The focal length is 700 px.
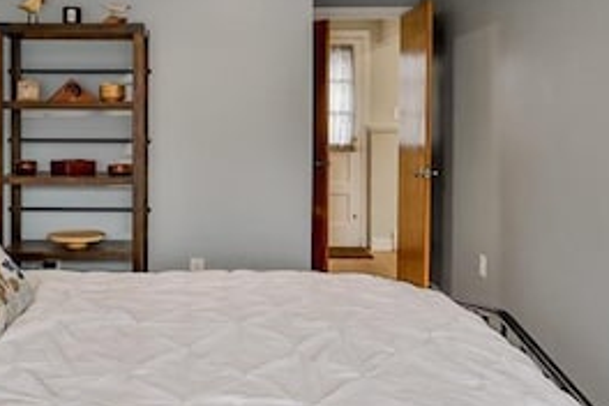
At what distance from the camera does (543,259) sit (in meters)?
3.68

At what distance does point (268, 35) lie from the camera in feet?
13.3

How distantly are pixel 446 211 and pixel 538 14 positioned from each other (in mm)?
1831

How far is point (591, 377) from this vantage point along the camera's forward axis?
329 cm

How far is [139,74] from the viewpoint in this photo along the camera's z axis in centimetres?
361

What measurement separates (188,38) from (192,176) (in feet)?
2.66

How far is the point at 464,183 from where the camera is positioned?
476cm

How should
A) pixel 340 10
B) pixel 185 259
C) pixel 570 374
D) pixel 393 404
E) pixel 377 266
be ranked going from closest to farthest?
pixel 393 404, pixel 570 374, pixel 185 259, pixel 340 10, pixel 377 266

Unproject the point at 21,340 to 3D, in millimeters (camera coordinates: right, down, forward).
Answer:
(-774, 374, 1871)

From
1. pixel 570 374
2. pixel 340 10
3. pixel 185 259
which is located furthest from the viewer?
pixel 340 10

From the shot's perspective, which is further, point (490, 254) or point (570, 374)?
point (490, 254)

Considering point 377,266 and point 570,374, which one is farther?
point 377,266

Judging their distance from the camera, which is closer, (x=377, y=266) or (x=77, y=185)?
(x=77, y=185)

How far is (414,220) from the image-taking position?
515 centimetres

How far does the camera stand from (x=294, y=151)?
417cm

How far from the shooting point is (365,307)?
7.64 feet

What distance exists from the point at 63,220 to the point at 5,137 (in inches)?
23.4

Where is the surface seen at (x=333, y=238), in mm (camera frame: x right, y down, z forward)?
(254, 344, 7458)

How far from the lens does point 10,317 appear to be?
1.97m

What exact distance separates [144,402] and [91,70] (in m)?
2.78

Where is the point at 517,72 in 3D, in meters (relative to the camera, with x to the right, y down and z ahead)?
(1.10, -0.71, 3.92)

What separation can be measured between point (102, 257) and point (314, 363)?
217cm

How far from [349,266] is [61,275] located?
447 centimetres
